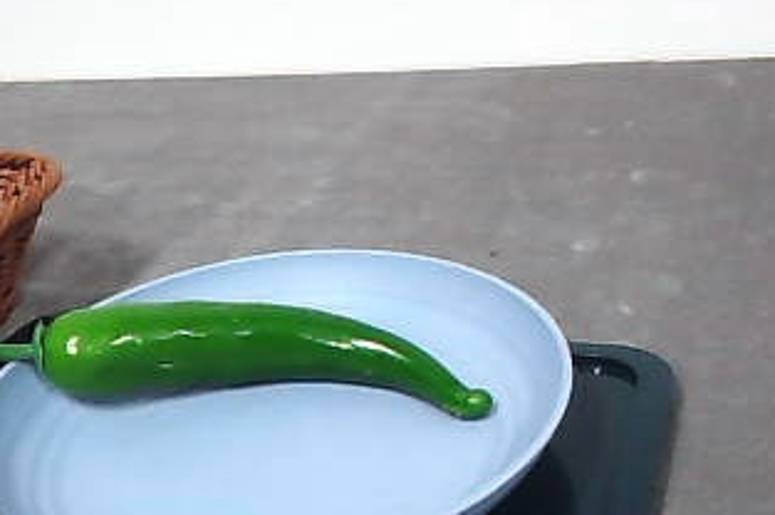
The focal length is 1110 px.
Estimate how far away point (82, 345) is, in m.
0.391
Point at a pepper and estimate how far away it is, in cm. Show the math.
Location: (110, 350)
Edge pixels: (238, 385), (242, 304)
Size in pixels = √((242 − 238)² + (385 − 304)²) = 81 px
True size ≈ 3.0 cm
Depth = focal length × true size / size in pixels = 1110 × 3.0 / 81 = 41.1 cm
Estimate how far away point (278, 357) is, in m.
0.402
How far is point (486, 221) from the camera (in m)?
0.530
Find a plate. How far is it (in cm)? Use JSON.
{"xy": [209, 496], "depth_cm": 35.9}
